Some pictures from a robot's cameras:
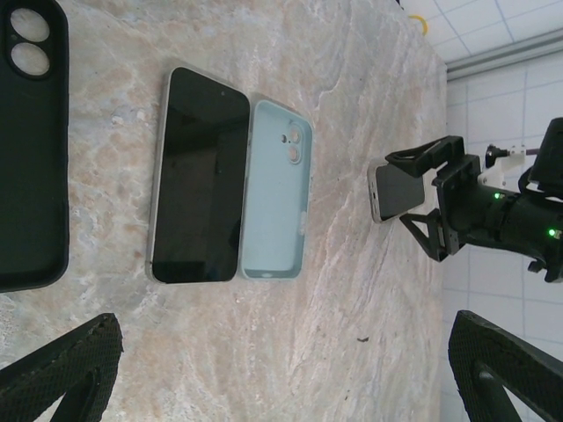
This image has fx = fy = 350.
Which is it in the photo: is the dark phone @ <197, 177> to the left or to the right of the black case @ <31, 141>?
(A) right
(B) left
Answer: A
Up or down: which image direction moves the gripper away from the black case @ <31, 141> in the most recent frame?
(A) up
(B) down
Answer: B
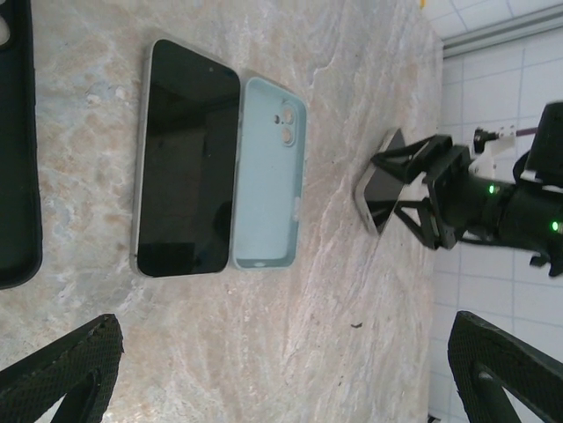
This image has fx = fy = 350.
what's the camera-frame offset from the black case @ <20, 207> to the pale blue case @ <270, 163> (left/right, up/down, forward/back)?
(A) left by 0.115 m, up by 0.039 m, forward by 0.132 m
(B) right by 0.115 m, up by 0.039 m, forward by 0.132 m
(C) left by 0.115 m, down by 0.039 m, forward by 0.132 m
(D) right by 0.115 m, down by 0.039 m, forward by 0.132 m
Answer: B
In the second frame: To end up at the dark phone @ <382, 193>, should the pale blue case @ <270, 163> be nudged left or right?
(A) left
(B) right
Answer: B
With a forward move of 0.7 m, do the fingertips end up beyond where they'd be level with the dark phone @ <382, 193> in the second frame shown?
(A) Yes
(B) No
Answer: A
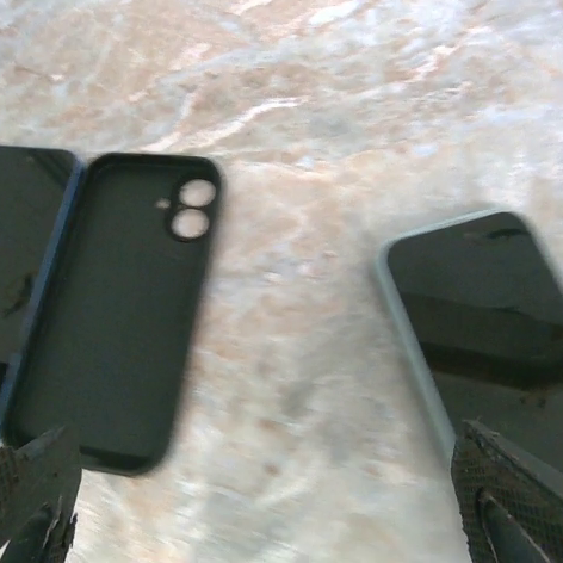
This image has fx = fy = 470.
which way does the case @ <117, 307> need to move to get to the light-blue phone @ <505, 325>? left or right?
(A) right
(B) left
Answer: A
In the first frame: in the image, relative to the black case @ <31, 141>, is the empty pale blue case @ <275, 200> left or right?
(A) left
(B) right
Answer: B
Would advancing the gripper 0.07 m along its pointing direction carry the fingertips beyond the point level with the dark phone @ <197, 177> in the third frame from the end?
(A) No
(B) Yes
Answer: A
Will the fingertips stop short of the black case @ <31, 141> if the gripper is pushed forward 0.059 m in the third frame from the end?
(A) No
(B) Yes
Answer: B
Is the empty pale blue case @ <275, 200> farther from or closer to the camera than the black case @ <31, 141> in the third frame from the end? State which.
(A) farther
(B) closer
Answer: A
